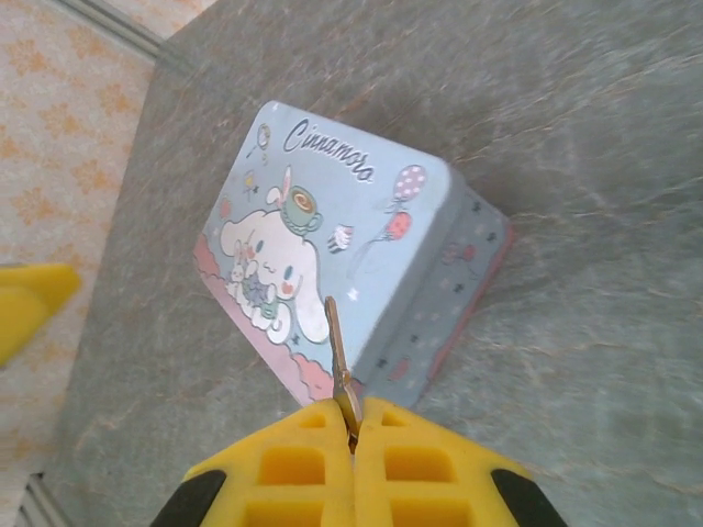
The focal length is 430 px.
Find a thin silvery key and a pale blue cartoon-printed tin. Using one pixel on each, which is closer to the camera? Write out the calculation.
Thin silvery key: pixel (343, 394), depth ≈ 8.8 cm
Pale blue cartoon-printed tin: pixel (327, 209), depth ≈ 21.9 cm
Depths: 8.8 < 21.9
Closer to the camera: thin silvery key
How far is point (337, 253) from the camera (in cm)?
20.8
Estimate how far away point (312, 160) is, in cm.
23.7
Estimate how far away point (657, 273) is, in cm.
18.3
